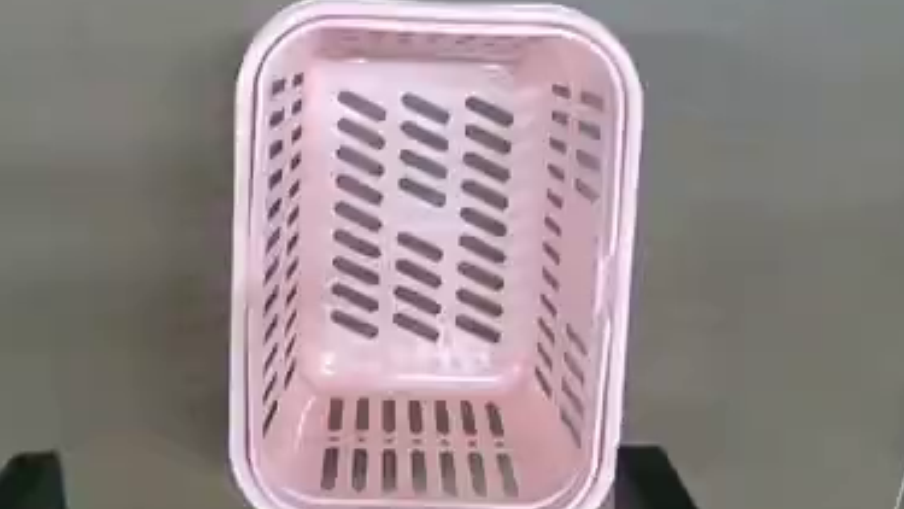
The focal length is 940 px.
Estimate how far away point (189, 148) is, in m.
0.610
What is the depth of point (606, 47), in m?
0.455
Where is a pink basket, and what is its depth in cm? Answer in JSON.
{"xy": [437, 155], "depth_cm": 61.2}
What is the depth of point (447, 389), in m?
0.621
